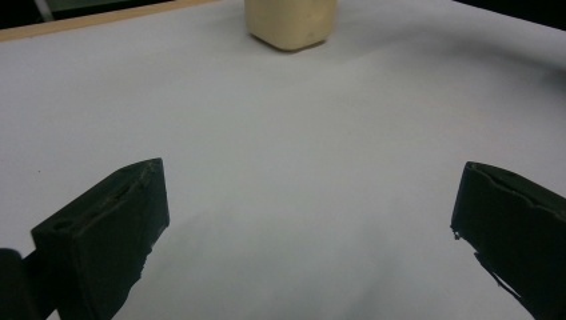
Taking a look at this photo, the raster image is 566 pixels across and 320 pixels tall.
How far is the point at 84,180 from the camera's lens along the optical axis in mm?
178

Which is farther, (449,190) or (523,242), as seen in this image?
(449,190)

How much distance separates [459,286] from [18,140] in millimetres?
289

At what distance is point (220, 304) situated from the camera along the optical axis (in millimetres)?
133

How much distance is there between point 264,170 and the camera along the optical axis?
0.195 m

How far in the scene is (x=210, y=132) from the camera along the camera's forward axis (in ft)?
0.717

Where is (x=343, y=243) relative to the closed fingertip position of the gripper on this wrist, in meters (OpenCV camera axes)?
(0.024, 0.039, 0.047)

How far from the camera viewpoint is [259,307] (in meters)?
0.134

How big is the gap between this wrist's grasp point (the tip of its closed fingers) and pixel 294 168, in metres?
0.084

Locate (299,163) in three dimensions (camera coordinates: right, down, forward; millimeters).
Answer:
(11, 2, 202)

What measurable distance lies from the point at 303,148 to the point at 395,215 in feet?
0.254

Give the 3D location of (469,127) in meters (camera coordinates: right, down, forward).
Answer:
(0.159, -0.028, 0.246)

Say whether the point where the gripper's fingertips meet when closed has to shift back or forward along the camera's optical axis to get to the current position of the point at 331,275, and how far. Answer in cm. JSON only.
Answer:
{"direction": "forward", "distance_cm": 3.3}

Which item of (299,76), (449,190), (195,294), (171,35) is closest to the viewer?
(195,294)

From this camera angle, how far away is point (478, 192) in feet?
0.262

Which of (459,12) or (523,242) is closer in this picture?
(523,242)

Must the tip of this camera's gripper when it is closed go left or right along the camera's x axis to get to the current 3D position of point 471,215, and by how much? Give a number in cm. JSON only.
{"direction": "right", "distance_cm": 4.4}

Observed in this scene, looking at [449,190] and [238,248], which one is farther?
[449,190]

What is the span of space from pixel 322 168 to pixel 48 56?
291 mm

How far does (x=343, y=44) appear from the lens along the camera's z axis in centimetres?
35.1

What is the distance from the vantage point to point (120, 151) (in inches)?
7.79

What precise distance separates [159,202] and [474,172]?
89 mm

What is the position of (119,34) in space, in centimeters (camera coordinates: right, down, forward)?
(-18.7, -14.5, 32.9)

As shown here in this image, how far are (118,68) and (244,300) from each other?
0.824 feet

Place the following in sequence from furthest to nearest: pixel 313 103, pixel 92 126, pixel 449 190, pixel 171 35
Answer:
1. pixel 171 35
2. pixel 313 103
3. pixel 92 126
4. pixel 449 190

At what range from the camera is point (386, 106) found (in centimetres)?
26.1

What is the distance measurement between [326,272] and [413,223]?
64mm
